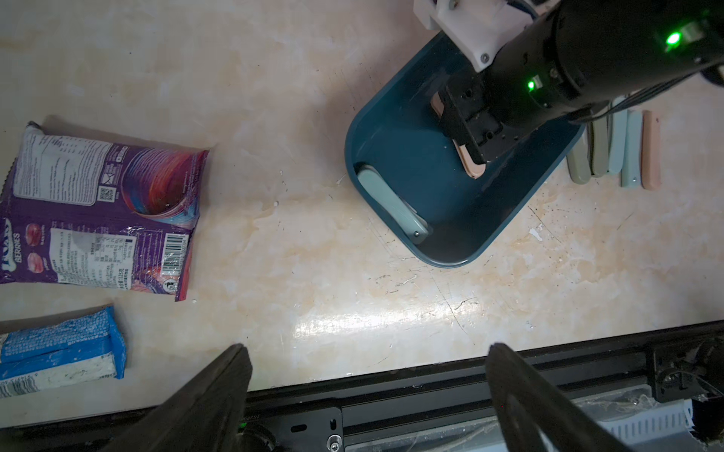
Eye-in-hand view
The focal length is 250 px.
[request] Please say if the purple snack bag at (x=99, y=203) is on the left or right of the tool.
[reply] left
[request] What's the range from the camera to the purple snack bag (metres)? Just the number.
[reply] 0.215
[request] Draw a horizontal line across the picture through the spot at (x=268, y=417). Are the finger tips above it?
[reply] yes
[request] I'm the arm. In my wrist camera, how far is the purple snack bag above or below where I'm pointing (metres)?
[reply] up by 0.003
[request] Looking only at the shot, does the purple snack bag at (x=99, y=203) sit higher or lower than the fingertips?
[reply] higher
